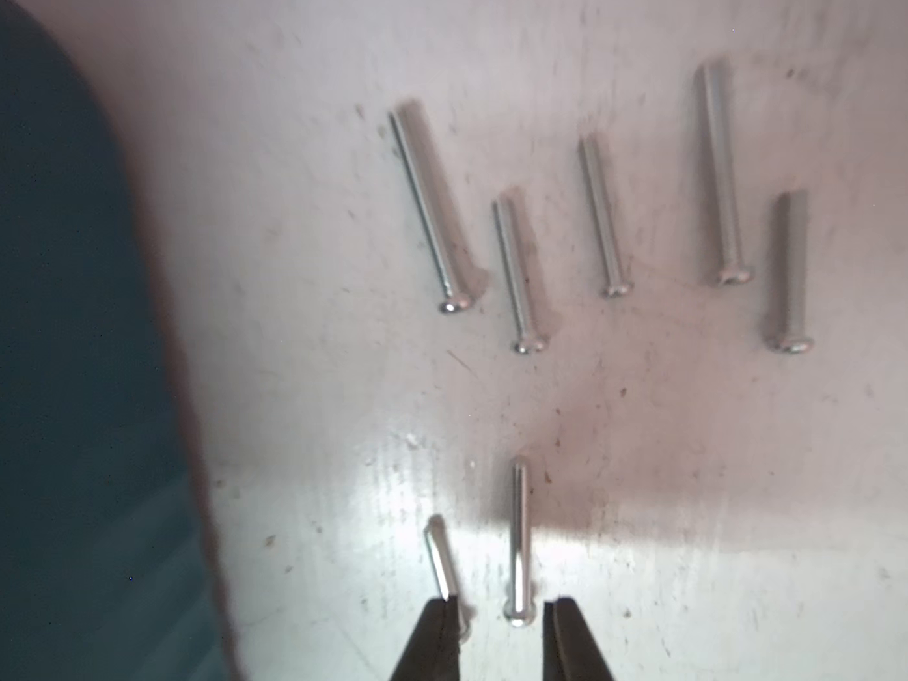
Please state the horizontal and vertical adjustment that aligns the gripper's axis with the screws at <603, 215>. right 1.9 cm; up 7.4 cm
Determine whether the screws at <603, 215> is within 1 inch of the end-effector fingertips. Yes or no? no
